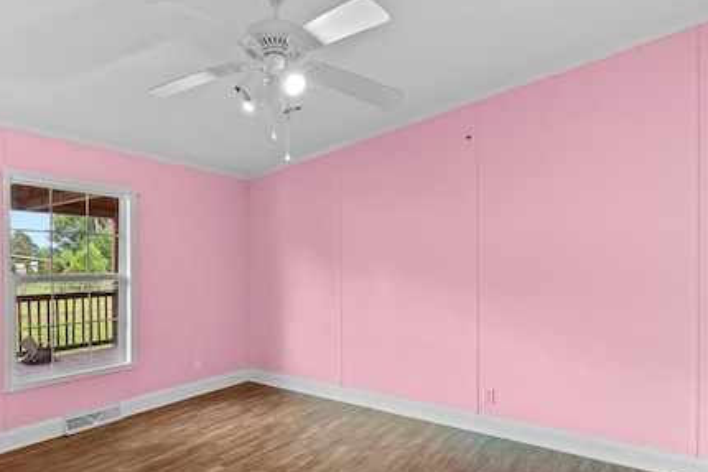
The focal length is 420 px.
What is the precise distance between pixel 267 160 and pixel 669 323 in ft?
12.7

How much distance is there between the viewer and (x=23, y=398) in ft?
9.63

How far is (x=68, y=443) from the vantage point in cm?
298

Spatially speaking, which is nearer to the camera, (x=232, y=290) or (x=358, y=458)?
(x=358, y=458)

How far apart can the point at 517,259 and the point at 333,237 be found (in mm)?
1851

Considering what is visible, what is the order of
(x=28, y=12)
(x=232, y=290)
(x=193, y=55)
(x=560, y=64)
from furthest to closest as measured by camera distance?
(x=232, y=290) > (x=560, y=64) > (x=193, y=55) > (x=28, y=12)

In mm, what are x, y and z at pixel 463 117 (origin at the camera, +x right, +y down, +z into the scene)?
(920, -1027, 4090)

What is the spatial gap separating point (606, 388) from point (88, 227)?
4.50 metres

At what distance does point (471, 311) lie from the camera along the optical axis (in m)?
3.90

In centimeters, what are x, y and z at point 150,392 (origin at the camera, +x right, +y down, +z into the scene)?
(-211, 161, 392)

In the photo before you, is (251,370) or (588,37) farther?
(251,370)

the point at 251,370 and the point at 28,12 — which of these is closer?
the point at 28,12

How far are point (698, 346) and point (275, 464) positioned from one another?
3.00 meters

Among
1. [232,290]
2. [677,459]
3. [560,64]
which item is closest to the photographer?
[677,459]

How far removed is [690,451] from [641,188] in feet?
5.98

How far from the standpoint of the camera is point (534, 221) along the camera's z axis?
3.73m

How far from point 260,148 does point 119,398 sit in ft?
9.57

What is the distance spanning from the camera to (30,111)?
297 cm

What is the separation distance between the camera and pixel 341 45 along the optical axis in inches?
111

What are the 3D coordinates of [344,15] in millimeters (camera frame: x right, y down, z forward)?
(-63, -910, 1880)

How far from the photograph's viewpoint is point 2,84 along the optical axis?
2590 mm

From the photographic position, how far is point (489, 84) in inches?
151

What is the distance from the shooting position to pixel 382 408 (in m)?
4.20
